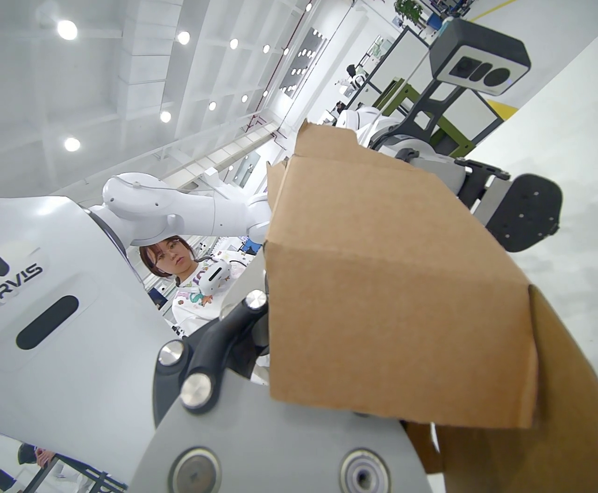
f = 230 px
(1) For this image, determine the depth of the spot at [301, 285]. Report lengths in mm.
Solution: 59 millimeters
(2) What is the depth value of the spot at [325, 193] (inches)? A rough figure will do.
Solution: 3 inches
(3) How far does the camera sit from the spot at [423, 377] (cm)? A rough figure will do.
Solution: 6 centimeters
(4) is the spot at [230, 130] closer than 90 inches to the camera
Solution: no
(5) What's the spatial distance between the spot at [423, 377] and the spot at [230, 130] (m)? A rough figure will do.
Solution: 6.28 meters
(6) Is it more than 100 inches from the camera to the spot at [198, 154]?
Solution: yes
